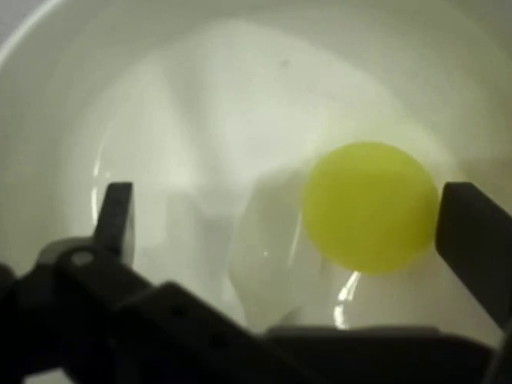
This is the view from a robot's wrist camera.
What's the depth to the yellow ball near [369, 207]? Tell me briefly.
Maybe 16.4 centimetres.
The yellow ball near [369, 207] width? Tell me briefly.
Around 3.7 centimetres across.
